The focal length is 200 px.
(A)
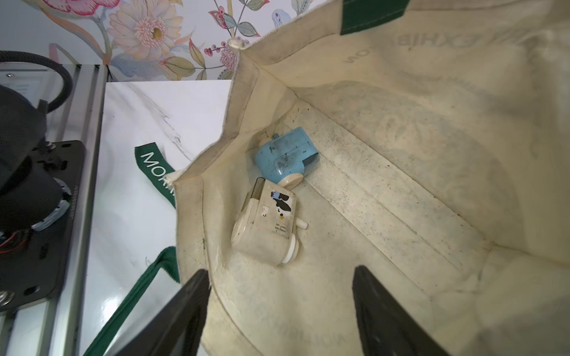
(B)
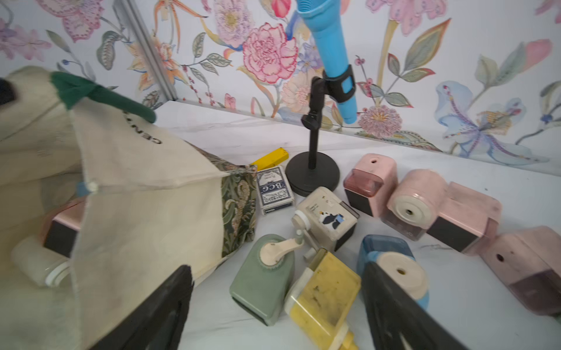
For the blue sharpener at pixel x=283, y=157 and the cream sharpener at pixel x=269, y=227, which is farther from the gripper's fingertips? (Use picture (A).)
blue sharpener

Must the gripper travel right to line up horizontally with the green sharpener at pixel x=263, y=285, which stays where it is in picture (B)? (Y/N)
N

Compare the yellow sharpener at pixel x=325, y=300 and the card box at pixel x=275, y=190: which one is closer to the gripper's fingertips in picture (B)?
yellow sharpener

